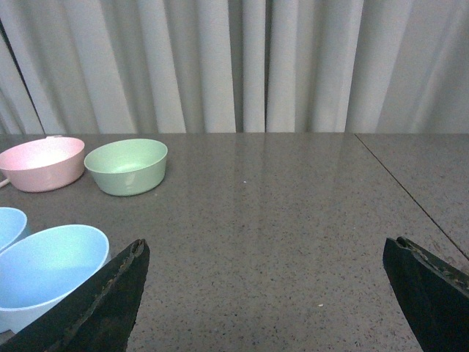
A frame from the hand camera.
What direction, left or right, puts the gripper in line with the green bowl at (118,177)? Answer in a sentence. With the gripper as reference, the green bowl at (118,177) sits to the left.
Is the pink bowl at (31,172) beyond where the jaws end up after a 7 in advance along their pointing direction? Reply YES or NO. YES
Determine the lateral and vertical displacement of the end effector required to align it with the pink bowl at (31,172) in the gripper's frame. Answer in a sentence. To line the gripper up with the pink bowl at (31,172) in its own frame, it should move 11.2 in to the left and 4.7 in down.
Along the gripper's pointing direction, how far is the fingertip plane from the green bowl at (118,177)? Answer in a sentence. The green bowl at (118,177) lies ahead of the gripper tips, along the gripper axis, by 10.0 in.
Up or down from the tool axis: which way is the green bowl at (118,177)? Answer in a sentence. In the gripper's frame, pointing straight at the green bowl at (118,177) requires the gripper to move down.
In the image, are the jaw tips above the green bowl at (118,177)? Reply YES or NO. NO.
